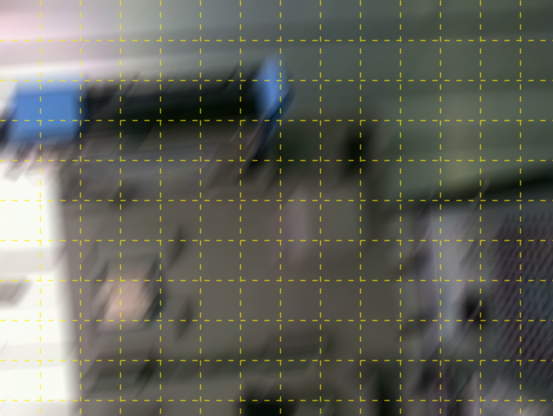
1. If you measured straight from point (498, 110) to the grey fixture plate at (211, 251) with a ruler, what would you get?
8.6 inches
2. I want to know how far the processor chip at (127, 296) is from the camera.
12.7 inches
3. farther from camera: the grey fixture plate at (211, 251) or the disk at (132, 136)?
The grey fixture plate
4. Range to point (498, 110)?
14.7 inches
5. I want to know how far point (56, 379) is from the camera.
13.0 inches
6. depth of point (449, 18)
14.7 inches
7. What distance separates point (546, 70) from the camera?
15.0 inches
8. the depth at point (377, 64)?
14.4 inches
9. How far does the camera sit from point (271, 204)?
13.6 inches
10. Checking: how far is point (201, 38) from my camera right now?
13.9 inches
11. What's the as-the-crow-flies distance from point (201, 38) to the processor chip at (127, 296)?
7.1 inches
